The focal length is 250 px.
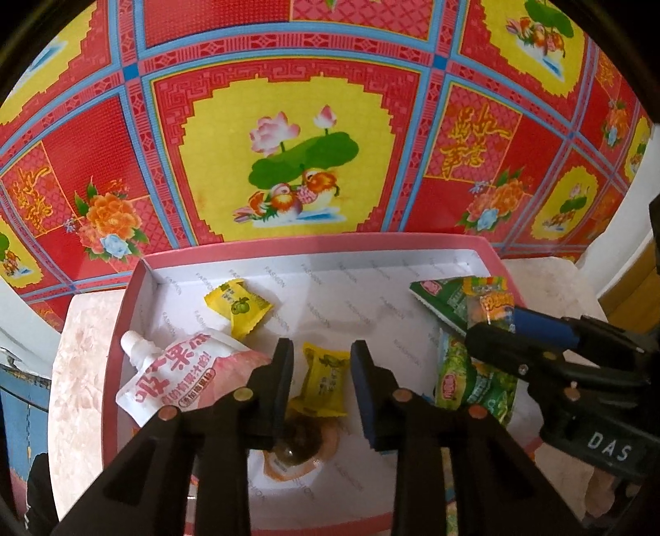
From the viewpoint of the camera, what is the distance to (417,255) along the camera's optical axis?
19.4cm

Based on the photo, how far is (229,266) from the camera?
173mm

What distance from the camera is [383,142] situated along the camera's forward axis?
120 mm

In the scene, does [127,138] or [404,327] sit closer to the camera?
[127,138]

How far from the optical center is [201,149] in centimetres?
10.5

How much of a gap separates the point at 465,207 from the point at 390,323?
107 millimetres

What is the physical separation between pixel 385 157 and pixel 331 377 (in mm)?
125

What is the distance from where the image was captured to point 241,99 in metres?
0.09

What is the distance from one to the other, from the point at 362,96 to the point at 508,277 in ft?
0.55

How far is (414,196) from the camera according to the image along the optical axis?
15.3cm

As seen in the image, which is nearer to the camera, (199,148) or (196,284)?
(199,148)

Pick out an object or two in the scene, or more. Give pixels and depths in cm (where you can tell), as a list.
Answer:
- pink juice pouch (181, 372): 10.1 cm
- jelly cup (299, 447): 10.9 cm
- yellow candy packet (326, 381): 12.5 cm
- pale marbled table (77, 392)
- pink-rimmed white box (140, 288): 14.7 cm

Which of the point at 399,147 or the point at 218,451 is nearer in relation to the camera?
the point at 218,451

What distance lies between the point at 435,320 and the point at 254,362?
0.424 ft

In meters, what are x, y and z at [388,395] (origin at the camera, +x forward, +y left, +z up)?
(0.078, -0.023, -0.039)

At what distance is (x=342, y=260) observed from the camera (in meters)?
0.19

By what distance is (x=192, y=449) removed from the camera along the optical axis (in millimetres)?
60

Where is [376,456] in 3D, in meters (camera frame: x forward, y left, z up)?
(0.115, -0.032, -0.099)
